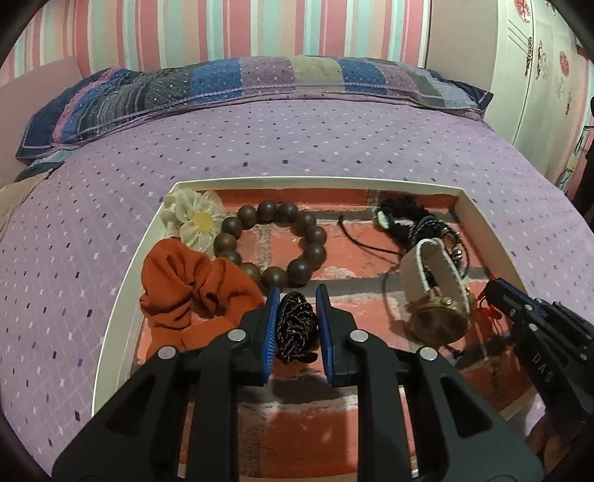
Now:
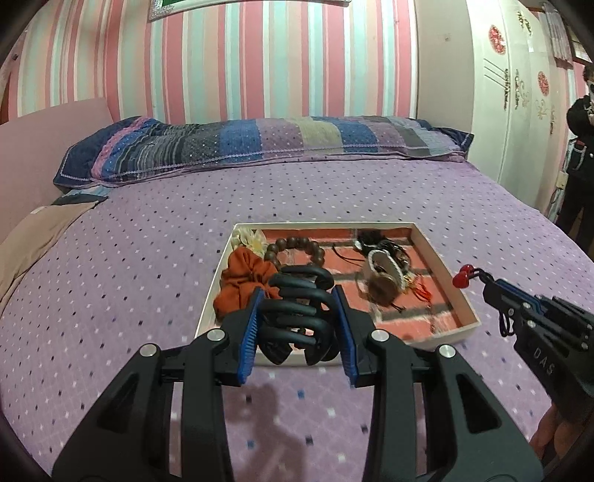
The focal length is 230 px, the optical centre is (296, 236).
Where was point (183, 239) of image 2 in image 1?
[115, 211]
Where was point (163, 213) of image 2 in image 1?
[106, 174]
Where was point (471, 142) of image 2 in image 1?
[489, 101]
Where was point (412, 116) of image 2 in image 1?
[421, 66]
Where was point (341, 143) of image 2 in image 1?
[342, 80]
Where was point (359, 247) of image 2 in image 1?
[385, 224]
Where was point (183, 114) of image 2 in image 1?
[158, 60]
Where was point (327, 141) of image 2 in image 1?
[325, 76]
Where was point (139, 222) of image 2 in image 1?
[77, 190]
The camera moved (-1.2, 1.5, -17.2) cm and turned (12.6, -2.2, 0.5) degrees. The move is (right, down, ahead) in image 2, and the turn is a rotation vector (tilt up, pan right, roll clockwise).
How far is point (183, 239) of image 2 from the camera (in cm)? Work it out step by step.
Match in image 1: (115, 211)
Lens distortion: too large to triangulate
Estimated depth ~ 42.5 cm
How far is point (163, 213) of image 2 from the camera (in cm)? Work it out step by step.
Match in image 1: (106, 174)
Lens distortion: too large to triangulate
Estimated depth ~ 52.7 cm
